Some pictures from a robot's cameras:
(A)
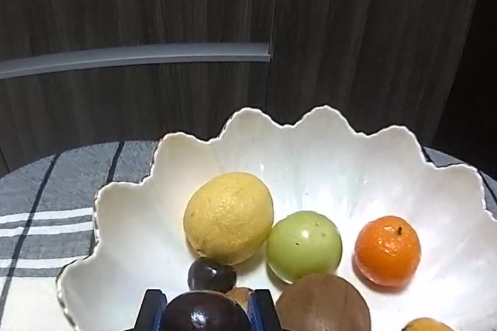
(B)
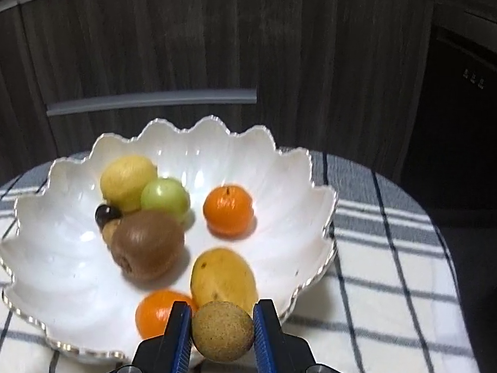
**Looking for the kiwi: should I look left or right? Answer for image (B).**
Left.

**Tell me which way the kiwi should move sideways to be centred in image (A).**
Left.

